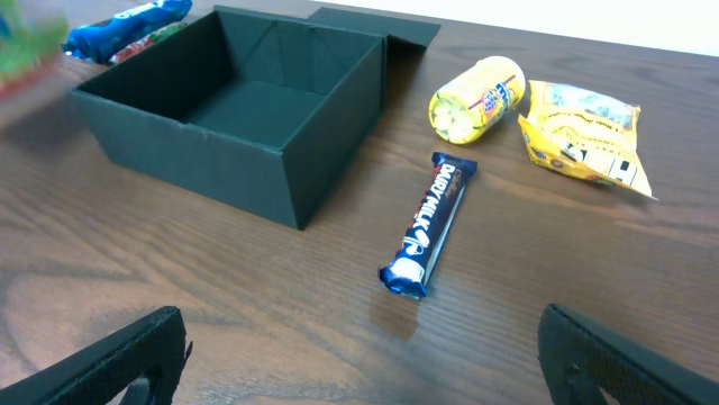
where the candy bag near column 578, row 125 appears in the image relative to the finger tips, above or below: above
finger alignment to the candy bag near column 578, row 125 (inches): 7.2 to the right; 0.1 up
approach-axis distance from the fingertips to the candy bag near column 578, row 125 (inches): 9.1
